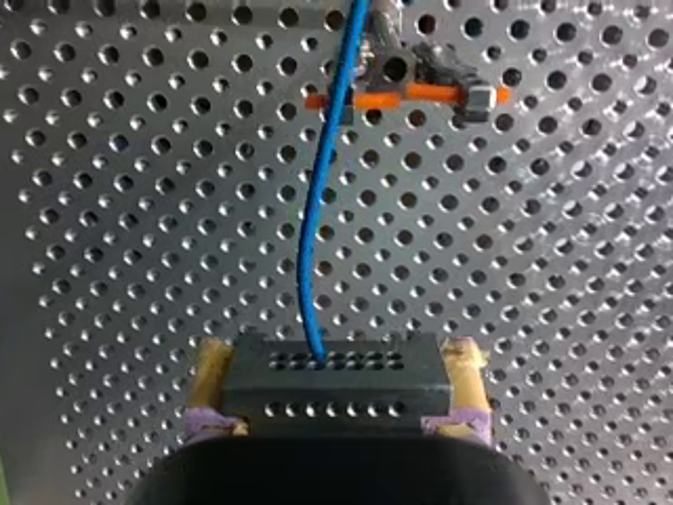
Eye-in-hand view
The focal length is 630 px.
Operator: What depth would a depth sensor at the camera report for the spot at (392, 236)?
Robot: 31.7cm.
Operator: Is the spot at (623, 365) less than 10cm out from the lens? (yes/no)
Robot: No.
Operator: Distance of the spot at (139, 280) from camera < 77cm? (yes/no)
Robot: Yes.
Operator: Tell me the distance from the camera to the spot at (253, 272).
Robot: 32.6cm.
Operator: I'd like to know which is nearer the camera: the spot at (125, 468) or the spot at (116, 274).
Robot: The spot at (116, 274).
